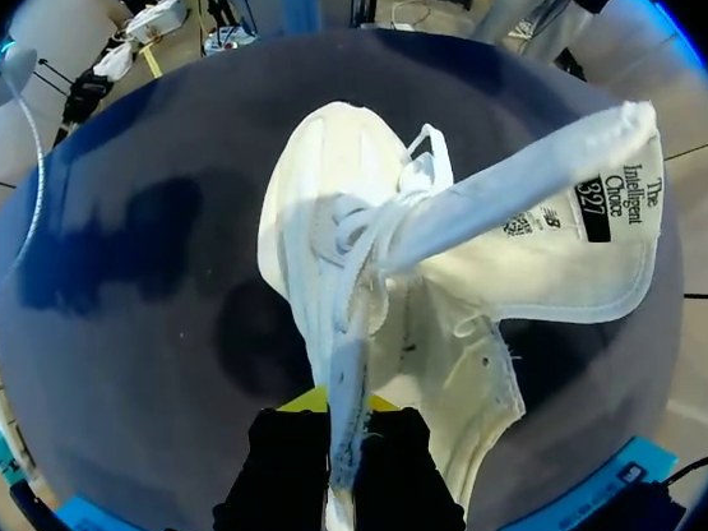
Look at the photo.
depth of the spot at (514, 115)
[cm] Round it. Just the number.
22

depth of the spot at (228, 340)
[cm] Round it. Just the number.
19

depth of the spot at (531, 409)
[cm] Round it. Just the number.
20

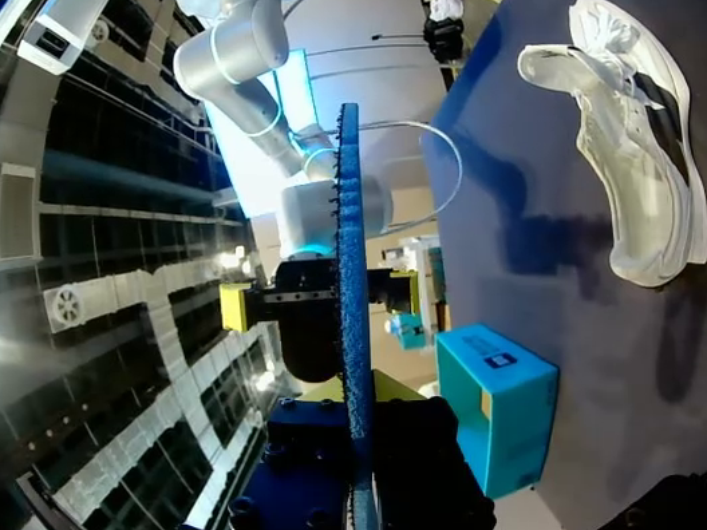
depth of the spot at (481, 463)
[cm] Round it. Just the number.
51

depth of the spot at (473, 83)
[cm] Round it. Just the number.
49

depth of the spot at (371, 51)
[cm] Round it. Just the number.
190

